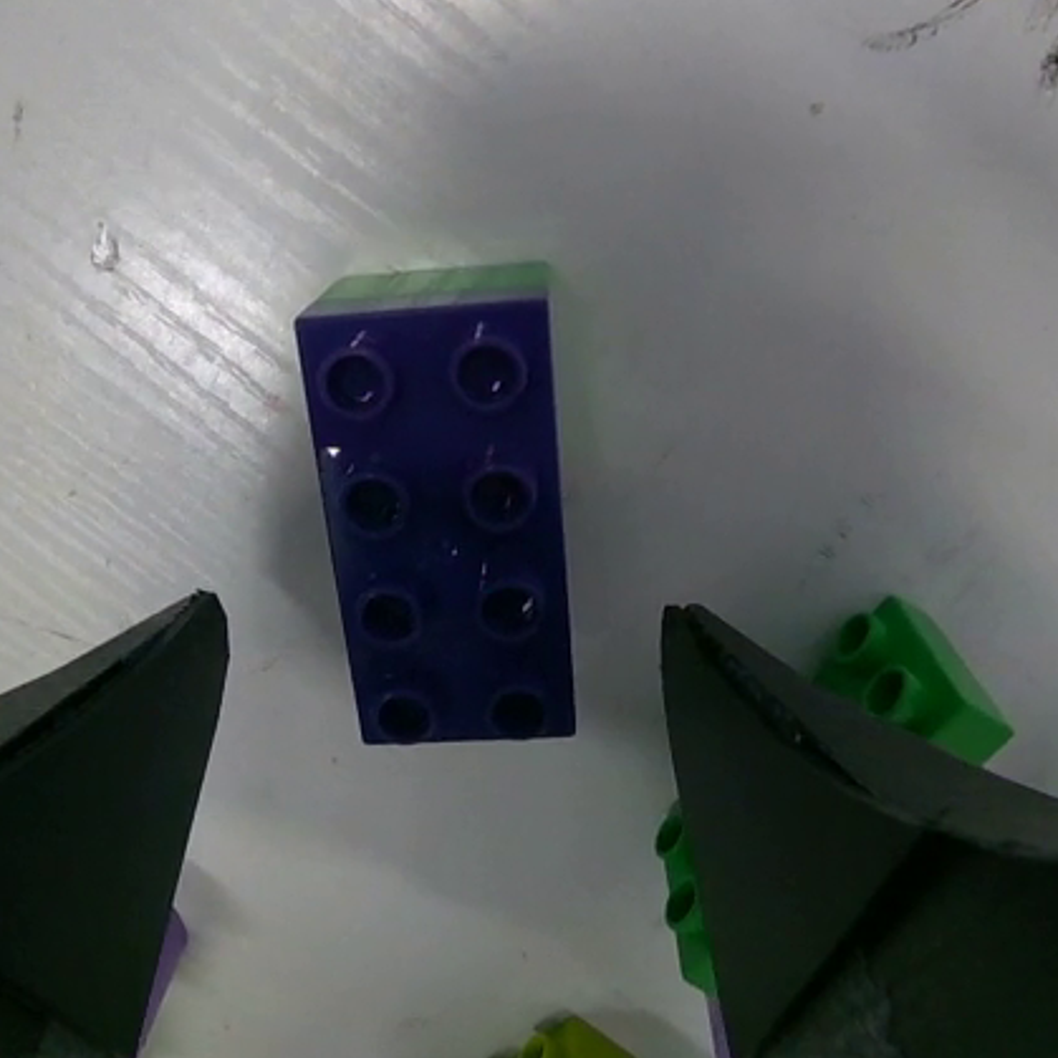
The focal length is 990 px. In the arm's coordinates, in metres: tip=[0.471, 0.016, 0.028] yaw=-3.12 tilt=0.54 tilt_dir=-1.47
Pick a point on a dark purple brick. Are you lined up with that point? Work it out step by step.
Dark purple brick: at (440, 503)
Spot straight below the gripper: (439, 616)
Error right in the picture ≈ 0.001 m
Error up in the picture ≈ 0.023 m
Picture right, in the arm's axes = (cos(yaw), sin(yaw)) = (cos(-3.12), sin(-3.12)) = (-1.000, -0.022)
Picture up, in the arm's axes = (-sin(yaw), cos(yaw)) = (0.022, -1.000)
Move = error right × picture right + error up × picture up = 0.001 × (-1.000, -0.022) + 0.023 × (0.022, -1.000) = (0.000, -0.023) m
Target = tip + move = (0.471, 0.016) + (0.000, -0.023) = (0.471, -0.007) m
Distance to move = √(0.000² + (-0.023)²) = 0.023 m
Lined up (within 0.02 m)? 0.023 ≥ 0.02, so no
